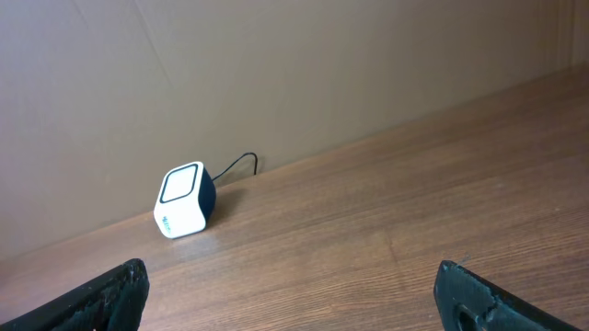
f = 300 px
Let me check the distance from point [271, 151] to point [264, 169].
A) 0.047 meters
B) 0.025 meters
A
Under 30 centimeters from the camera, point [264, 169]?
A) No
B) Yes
A
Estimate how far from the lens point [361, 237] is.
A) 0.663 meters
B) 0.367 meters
B
